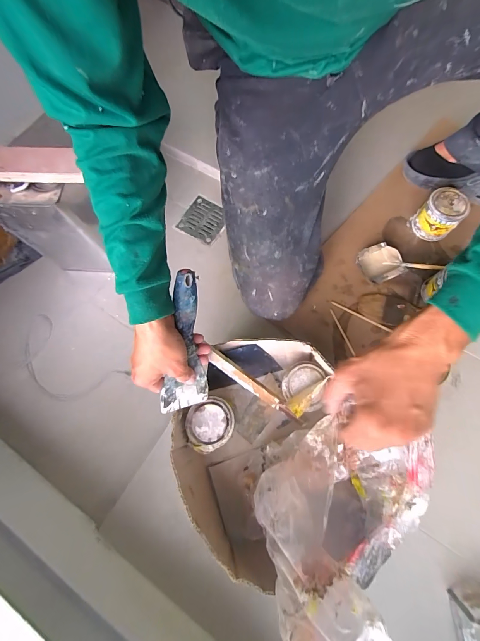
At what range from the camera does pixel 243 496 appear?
53.6 centimetres

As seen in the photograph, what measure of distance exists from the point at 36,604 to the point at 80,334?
0.407 meters

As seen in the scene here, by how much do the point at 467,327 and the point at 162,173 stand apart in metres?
0.362

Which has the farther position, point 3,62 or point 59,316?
point 3,62

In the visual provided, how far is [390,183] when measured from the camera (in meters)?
0.647

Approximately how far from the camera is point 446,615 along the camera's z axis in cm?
46.4

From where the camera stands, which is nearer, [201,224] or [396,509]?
[396,509]

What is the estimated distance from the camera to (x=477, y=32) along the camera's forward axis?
0.281 m

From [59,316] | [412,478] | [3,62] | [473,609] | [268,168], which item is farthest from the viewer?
[3,62]

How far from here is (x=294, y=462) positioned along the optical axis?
0.413m

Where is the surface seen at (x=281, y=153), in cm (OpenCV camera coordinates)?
(5.6, -22.3, 37.3)

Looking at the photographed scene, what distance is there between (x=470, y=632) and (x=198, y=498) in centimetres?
41.6

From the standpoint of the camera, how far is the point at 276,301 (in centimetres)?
48.3

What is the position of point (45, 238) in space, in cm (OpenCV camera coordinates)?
(-35.2, -15.3, 56.2)

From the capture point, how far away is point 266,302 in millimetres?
491

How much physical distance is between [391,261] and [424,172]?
0.712 ft

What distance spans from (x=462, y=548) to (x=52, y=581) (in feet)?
1.913

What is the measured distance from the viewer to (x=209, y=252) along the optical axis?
2.244 ft

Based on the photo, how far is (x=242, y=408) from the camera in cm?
55.7

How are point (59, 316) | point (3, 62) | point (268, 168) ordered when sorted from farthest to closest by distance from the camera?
point (3, 62) → point (59, 316) → point (268, 168)

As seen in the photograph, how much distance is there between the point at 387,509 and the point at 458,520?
0.636ft

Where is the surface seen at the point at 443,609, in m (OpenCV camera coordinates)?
(0.304, 0.423, 0.467)

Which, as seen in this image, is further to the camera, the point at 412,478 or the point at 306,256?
the point at 306,256
